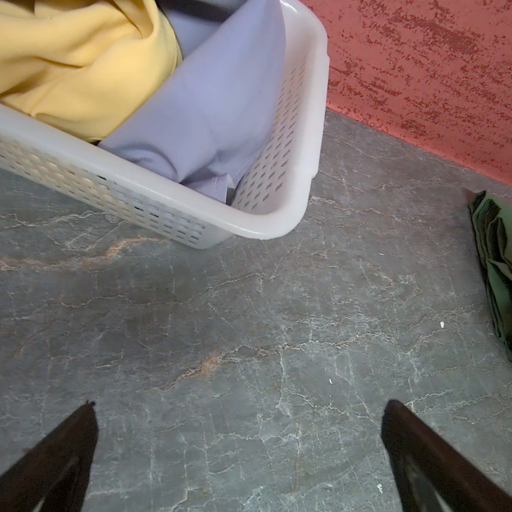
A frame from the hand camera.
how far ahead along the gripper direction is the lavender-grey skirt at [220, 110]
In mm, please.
124mm

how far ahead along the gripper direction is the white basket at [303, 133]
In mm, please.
156mm

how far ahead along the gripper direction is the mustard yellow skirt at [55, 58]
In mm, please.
107mm

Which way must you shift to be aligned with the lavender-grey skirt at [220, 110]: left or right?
Left

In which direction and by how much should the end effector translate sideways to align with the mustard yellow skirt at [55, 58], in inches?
Left 3.6in

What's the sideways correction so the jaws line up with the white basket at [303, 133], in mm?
Right 44mm

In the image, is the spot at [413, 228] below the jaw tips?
No

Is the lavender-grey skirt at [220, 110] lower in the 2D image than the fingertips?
No

